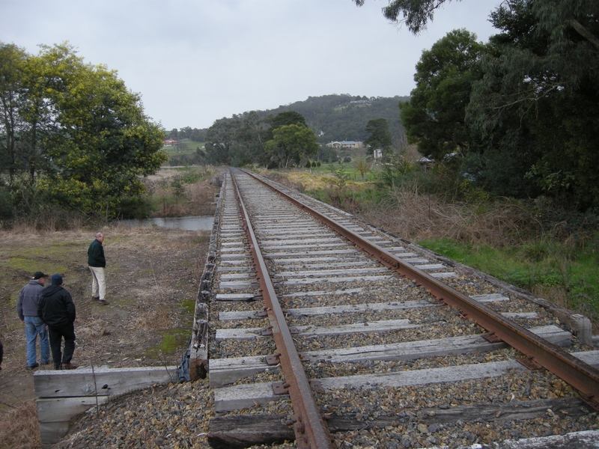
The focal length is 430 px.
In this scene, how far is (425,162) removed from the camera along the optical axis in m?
18.9

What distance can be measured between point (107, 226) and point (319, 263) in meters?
13.5

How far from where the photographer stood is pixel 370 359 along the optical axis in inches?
138

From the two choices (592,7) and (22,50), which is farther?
(22,50)

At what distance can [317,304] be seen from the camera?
15.7 ft

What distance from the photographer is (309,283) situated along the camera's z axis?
552 centimetres

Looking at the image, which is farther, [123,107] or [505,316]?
[123,107]

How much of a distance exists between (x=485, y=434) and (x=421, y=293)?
8.34 ft

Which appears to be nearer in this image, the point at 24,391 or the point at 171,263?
the point at 24,391

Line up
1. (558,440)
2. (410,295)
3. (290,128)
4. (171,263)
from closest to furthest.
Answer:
(558,440)
(410,295)
(171,263)
(290,128)

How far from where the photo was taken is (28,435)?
4.24 meters

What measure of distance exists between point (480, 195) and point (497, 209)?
91.0 inches

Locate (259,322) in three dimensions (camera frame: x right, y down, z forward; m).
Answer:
(-0.40, 0.98, 4.34)

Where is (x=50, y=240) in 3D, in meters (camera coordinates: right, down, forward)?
(-7.94, 0.51, 13.86)

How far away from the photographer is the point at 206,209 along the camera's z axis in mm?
27047

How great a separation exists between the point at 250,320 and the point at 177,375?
37.9 inches

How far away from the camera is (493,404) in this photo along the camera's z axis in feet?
9.21

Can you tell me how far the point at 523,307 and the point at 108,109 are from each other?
63.8 ft

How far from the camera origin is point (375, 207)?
13.5 metres

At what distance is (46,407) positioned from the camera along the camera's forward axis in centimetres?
361

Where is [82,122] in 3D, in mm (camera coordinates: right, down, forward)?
(-9133, -4306, 18312)

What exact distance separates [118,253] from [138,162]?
9620 mm

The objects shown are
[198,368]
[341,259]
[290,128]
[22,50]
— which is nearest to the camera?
[198,368]
